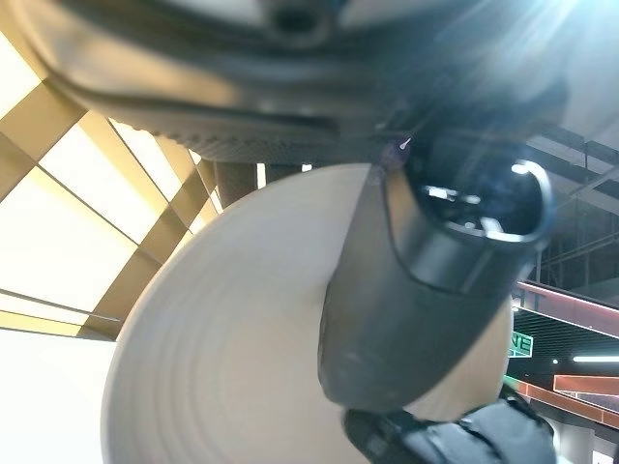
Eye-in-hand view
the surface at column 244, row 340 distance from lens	0.120 m
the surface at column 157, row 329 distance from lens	0.103 m
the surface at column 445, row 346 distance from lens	0.081 m
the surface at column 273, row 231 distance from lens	0.101 m
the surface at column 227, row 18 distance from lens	0.041 m
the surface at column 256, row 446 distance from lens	0.129 m
